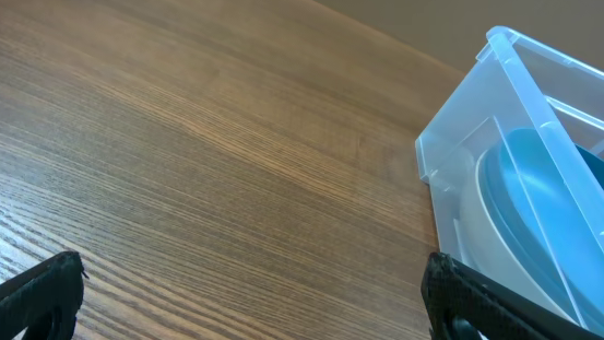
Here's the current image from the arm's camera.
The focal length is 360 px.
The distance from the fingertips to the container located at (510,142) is 10.2 inches.
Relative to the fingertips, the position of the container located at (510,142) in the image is higher.
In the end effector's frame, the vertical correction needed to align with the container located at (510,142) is 1.7 inches down.
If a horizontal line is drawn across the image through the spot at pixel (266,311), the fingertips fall above it.
